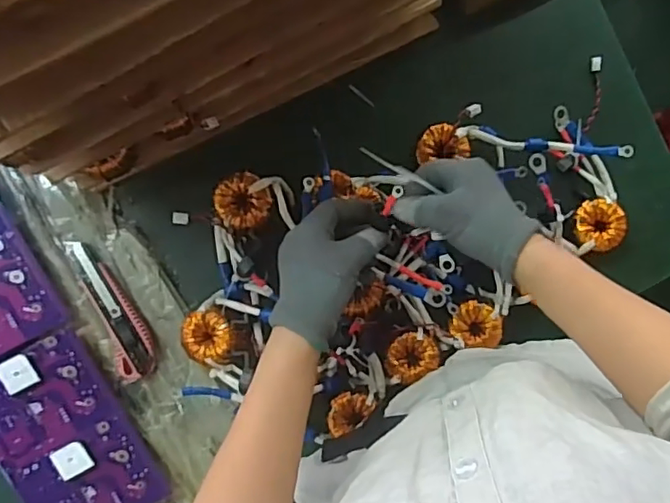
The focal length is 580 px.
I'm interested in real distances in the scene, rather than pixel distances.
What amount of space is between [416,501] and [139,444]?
15.90 inches

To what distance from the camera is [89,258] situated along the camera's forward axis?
0.65 meters

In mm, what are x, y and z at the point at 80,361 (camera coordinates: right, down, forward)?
(-250, 113, 626)

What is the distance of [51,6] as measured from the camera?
0.37 m

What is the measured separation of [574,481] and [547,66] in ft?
1.66

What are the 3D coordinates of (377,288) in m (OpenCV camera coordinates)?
(0.044, 0.037, 0.567)

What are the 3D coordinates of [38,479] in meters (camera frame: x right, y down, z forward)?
(-0.290, 0.230, 0.617)

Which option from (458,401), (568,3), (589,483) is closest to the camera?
(589,483)

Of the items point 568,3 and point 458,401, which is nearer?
point 458,401

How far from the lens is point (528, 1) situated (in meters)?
0.63

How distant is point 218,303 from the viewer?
60.5 cm

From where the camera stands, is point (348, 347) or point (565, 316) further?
point (348, 347)

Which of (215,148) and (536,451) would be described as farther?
(215,148)

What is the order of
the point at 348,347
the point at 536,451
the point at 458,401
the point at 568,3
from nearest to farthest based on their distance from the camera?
the point at 536,451 < the point at 458,401 < the point at 348,347 < the point at 568,3

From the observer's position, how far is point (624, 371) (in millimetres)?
409

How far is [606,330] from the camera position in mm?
412

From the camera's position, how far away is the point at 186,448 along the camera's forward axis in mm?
641

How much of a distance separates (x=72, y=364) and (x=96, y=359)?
0.02 m

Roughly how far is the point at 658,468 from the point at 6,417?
1.978 feet

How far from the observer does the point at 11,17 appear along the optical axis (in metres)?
0.36

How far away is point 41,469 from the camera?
61.4 centimetres

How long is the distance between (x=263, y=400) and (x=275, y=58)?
30.0 centimetres

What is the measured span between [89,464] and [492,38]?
619 millimetres
